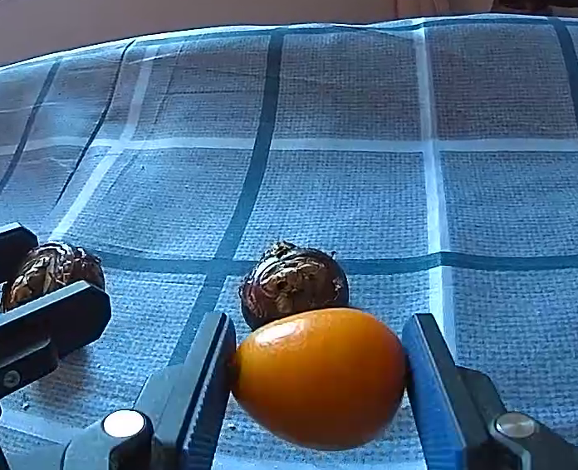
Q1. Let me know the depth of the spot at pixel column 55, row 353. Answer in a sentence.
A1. In this image, the depth of the spot at pixel column 55, row 353 is roughly 11.9 cm.

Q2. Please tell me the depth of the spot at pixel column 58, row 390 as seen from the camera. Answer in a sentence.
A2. The z-distance from the camera to the spot at pixel column 58, row 390 is 19.7 cm.

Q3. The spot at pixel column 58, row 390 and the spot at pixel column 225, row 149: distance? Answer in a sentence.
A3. The Euclidean distance from the spot at pixel column 58, row 390 to the spot at pixel column 225, row 149 measures 18.5 cm.

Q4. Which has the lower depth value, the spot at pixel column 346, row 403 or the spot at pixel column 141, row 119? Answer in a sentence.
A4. Of the spot at pixel column 346, row 403 and the spot at pixel column 141, row 119, nearest the camera position is the spot at pixel column 346, row 403.

